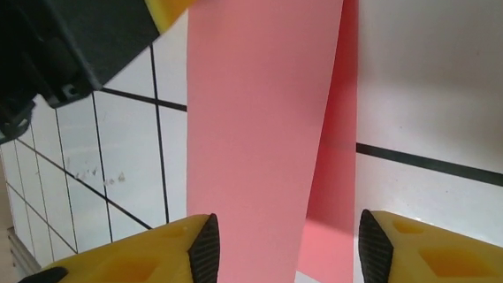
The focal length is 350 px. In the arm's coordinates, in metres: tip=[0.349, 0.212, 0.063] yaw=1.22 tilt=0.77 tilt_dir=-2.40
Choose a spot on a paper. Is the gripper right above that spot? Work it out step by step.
Paper: pixel (262, 31)
Going straight down, the gripper lands at: (374, 178)
Error right in the picture: about -0.052 m
Error up in the picture: about 0.057 m
Picture right, in the arm's axes = (cos(yaw), sin(yaw)) = (cos(1.22), sin(1.22)) = (0.344, 0.939)
Picture up, in the arm's axes = (-sin(yaw), cos(yaw)) = (-0.939, 0.344)
Move = error right * picture right + error up * picture up = -0.052 * (0.344, 0.939) + 0.057 * (-0.939, 0.344) = (-0.071, -0.029) m
Target = tip + move = (0.349, 0.212) + (-0.071, -0.029) = (0.278, 0.183) m
Distance to move = sqrt((-0.071)^2 + (-0.029)^2) = 0.077 m
Lined up (within 0.02 m)? 0.077 >= 0.02, so no
